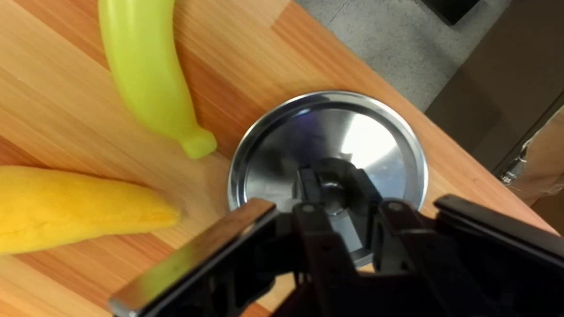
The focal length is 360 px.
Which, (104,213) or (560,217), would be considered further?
(560,217)

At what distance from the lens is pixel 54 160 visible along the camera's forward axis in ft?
0.593

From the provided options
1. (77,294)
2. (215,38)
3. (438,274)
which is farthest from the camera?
(77,294)

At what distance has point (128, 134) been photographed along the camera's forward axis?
0.177 metres

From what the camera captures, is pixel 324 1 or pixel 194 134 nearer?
pixel 194 134

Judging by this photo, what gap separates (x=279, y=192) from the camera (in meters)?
0.185

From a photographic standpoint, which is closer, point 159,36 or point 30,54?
point 159,36

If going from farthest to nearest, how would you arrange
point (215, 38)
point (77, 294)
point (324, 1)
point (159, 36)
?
point (324, 1) > point (77, 294) > point (215, 38) > point (159, 36)

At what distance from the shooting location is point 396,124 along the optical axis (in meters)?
0.171

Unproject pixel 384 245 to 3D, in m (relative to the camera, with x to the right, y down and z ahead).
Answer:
(0.034, 0.029, 0.121)

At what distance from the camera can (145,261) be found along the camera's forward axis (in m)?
0.201

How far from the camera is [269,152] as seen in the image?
177 millimetres

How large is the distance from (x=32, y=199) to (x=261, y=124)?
108 mm

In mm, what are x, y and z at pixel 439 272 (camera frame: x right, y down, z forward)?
(37, 27, 86)

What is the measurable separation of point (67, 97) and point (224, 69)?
0.257ft

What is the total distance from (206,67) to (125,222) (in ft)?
0.270

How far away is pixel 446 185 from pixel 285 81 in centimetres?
10.1

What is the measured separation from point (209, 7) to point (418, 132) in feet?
0.388

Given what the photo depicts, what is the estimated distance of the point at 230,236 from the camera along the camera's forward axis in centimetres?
10.7

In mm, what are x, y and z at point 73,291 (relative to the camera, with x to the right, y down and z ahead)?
(-122, 78, 206)

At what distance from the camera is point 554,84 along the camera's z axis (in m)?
0.424

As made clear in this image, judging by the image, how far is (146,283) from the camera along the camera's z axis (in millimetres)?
87

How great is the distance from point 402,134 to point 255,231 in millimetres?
97
